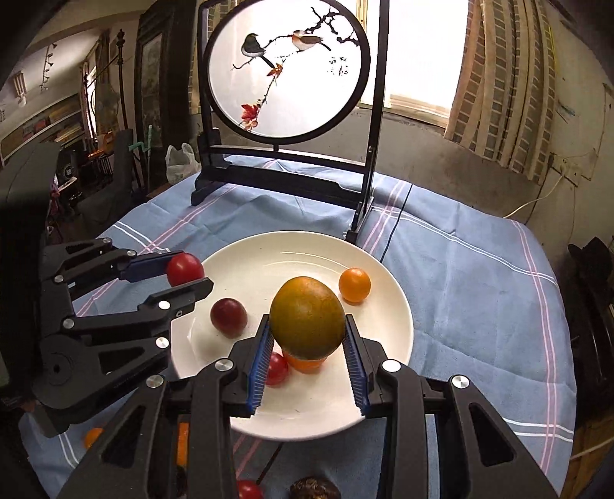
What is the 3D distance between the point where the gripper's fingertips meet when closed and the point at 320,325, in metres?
0.032

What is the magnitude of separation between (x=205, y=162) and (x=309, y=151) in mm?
772

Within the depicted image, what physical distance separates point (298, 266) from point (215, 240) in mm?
153

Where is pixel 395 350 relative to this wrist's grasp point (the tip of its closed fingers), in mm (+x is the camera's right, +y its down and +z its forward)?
(84, 50, 79)

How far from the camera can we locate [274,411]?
0.178 metres

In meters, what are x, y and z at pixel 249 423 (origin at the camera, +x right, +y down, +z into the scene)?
(-0.047, 0.130, 0.153)

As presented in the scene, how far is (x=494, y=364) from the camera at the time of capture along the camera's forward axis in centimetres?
20.4

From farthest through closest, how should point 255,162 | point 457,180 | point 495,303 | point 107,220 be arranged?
point 107,220 > point 457,180 > point 255,162 > point 495,303

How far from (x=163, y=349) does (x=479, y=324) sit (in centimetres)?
34.1

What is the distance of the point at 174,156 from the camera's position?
105.8 centimetres

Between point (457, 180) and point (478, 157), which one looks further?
point (457, 180)

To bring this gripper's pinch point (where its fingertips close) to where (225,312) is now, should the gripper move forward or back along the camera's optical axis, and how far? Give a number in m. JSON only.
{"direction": "forward", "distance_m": 0.088}

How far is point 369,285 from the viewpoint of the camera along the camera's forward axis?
10.23 inches

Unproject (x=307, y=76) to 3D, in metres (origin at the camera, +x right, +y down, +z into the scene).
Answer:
(-0.001, -0.285, 0.284)

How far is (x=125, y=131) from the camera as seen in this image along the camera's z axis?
1.253 m

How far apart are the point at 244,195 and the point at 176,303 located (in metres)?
0.378

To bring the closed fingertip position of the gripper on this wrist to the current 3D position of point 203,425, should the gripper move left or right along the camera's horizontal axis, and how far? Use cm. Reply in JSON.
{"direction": "left", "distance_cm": 2.8}

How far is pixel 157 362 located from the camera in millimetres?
89

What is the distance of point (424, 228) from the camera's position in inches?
15.85

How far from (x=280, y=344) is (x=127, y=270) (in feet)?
0.393

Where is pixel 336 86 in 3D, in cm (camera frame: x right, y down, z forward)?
(4.2, -26.3, 28.3)

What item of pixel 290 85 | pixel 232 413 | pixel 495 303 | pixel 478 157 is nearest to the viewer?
pixel 232 413

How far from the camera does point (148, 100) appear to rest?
107.7 cm

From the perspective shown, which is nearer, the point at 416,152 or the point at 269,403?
the point at 269,403

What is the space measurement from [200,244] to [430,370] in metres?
0.367

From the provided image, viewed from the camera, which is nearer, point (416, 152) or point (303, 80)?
point (303, 80)

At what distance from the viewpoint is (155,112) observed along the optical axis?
3.630 ft
